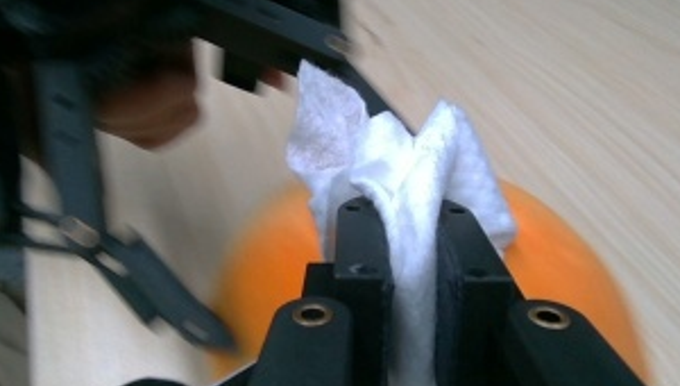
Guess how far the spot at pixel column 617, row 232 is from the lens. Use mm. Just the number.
273

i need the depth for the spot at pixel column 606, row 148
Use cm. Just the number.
32.3

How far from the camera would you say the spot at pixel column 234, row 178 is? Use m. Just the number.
0.297

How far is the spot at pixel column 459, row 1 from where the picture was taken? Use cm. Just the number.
46.2

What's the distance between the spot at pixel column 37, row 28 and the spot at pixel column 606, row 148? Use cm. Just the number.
32.1

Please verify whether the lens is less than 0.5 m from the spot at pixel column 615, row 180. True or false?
true

